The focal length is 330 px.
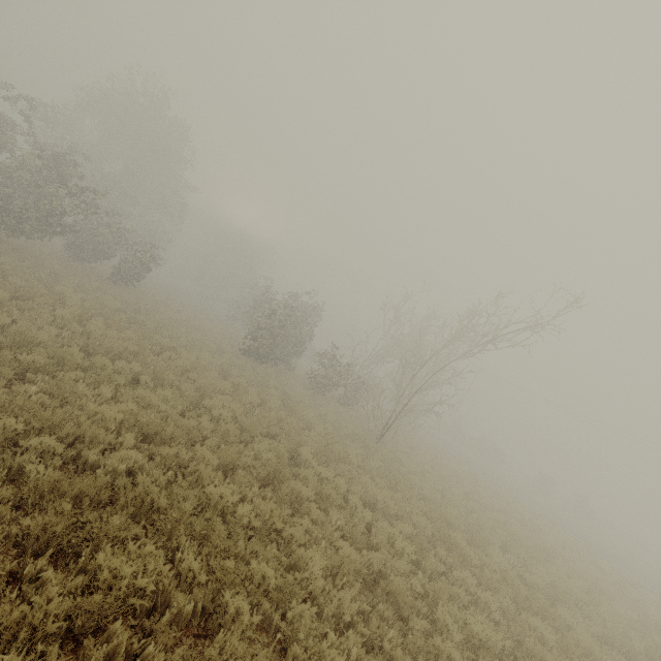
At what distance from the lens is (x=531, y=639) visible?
6.52 m

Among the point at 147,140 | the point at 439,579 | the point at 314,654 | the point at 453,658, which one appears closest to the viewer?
the point at 314,654

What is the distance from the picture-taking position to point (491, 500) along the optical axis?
19.0 metres

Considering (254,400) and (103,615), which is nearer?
(103,615)

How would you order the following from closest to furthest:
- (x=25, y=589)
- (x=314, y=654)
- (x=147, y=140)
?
(x=25, y=589), (x=314, y=654), (x=147, y=140)

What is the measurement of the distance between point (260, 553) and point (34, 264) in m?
17.9

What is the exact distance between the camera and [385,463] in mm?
14992

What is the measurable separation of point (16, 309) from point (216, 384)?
21.3 ft

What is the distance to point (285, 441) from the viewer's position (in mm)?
10852

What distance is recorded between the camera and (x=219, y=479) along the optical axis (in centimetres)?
682

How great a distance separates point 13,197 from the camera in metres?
17.5

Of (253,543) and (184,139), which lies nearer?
(253,543)

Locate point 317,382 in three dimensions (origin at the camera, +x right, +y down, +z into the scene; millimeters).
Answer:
(-903, 3649, 23125)

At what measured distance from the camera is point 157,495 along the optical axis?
17.2 ft

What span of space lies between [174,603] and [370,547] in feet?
17.0

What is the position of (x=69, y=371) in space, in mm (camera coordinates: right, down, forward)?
(-6460, 1011, 8188)

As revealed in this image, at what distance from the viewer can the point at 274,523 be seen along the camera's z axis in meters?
6.65

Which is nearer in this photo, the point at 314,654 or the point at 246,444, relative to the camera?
the point at 314,654

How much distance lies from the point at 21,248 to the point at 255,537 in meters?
21.7

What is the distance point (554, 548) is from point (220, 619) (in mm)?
18541

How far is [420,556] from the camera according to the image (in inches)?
316
